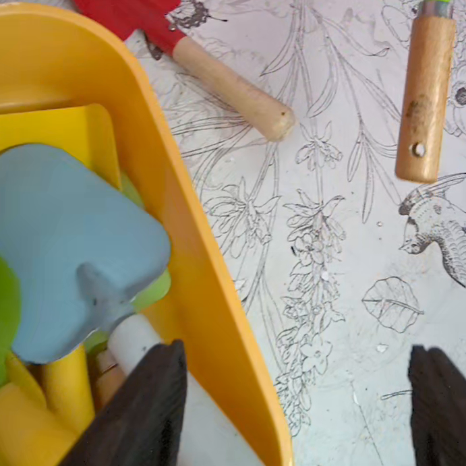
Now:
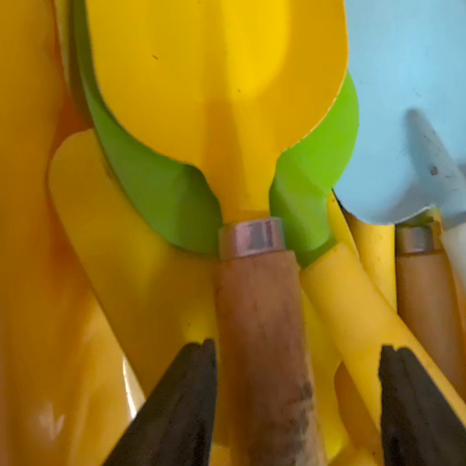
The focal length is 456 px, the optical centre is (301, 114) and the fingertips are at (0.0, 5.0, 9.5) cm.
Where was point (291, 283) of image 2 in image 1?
out of view
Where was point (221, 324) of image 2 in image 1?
out of view
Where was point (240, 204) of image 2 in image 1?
out of view
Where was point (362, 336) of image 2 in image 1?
[19, 447]
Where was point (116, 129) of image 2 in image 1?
out of view
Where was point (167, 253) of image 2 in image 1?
out of view
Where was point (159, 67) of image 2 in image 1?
out of view
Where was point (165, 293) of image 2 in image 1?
out of view
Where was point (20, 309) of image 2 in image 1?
out of view
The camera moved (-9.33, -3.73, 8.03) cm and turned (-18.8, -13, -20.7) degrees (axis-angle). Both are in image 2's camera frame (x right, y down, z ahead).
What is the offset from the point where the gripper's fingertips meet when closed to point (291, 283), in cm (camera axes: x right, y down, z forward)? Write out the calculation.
In image 1: out of view, so can't triangulate
Depth ≈ 11.0 cm
Right of the camera ≈ -0.2 cm
Down from the camera ≈ 3.8 cm
Offset = (right, down, depth) − fingertips = (-0.2, 3.8, 11.0) − (0.0, 5.0, 9.5) = (-0.2, -1.2, 1.5) cm
Between the fingers? no
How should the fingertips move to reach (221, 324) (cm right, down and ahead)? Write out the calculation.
In image 1: out of view, so can't triangulate
Depth ≈ 10.8 cm
Right of the camera ≈ -1.9 cm
Down from the camera ≈ 4.7 cm
Offset = (right, down, depth) − fingertips = (-1.9, 4.7, 10.8) − (0.0, 5.0, 9.5) = (-1.9, -0.3, 1.3) cm
Between the fingers? maybe
